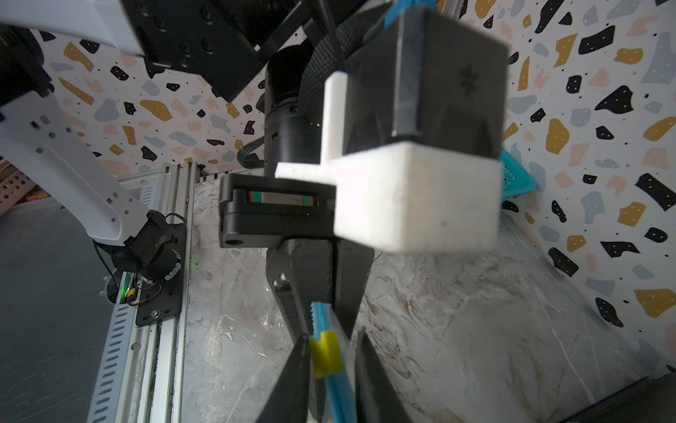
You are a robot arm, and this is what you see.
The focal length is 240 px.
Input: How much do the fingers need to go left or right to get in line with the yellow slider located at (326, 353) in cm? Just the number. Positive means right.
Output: -0.3
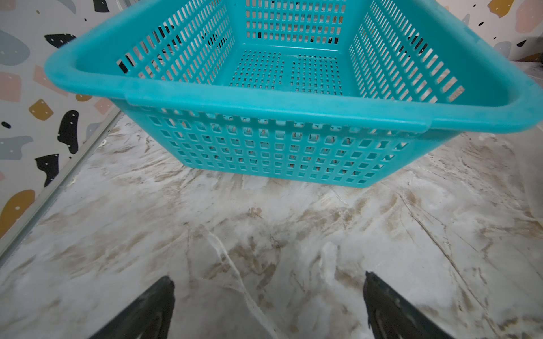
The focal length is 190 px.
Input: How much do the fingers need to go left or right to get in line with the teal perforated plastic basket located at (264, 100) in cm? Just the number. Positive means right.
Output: -0.2
